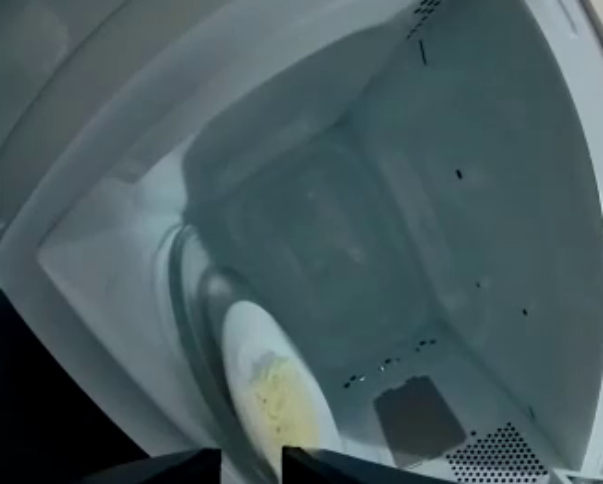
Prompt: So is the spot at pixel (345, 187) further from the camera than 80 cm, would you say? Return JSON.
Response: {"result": false}

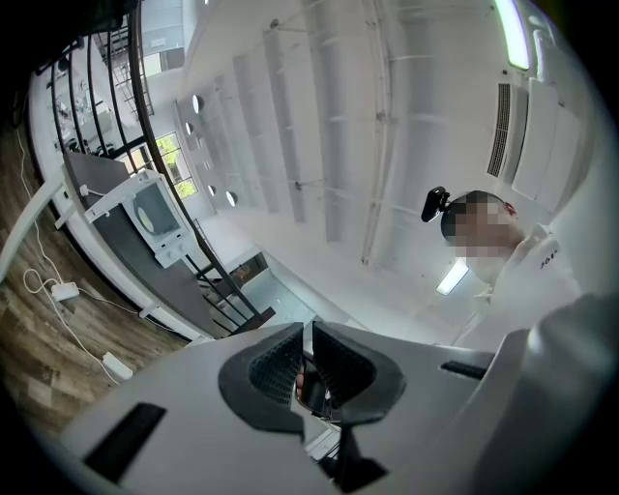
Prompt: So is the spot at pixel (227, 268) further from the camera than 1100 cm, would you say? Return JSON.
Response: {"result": false}

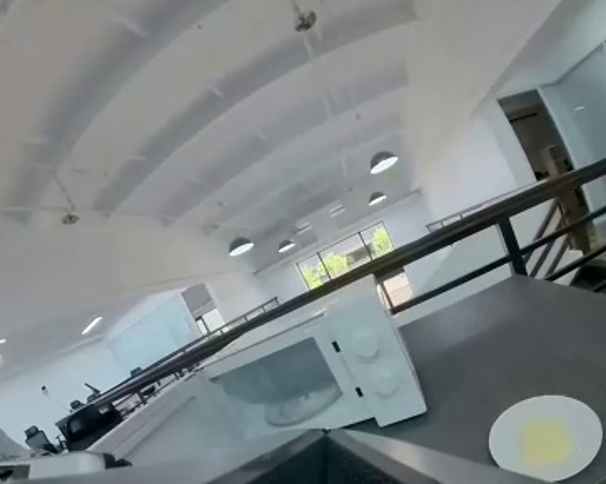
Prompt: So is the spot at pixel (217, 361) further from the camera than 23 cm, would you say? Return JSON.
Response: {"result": true}

